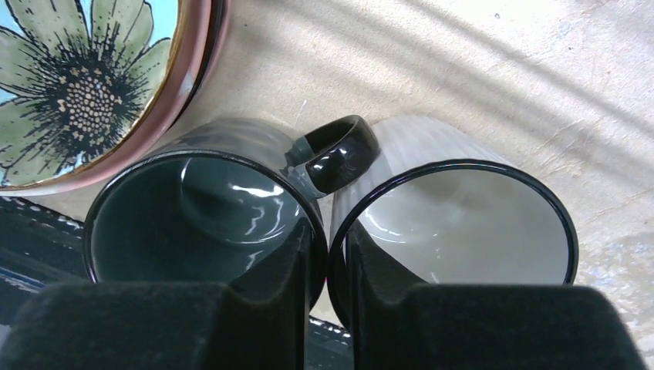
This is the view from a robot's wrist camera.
Would you say the dark teal mug at (192, 215) lies more than 79 millimetres from where the camera is? Answer yes or no.
Yes

Is the white mug at (463, 223) nearer to the camera than the surface at (86, 39), or the other way round?
The surface at (86, 39)

In terms of distance to the camera, which is greater: the surface at (315, 353) or the surface at (298, 60)?
The surface at (315, 353)

How far from the camera would you say the surface at (274, 116) is? Give it in mm. A rough figure will do. Write numbers in words.
One hundred ninety-four millimetres

the depth at the surface at (581, 48)? Give it in mm. A rough figure will do. Write numbers in words.
One hundred seventy-seven millimetres

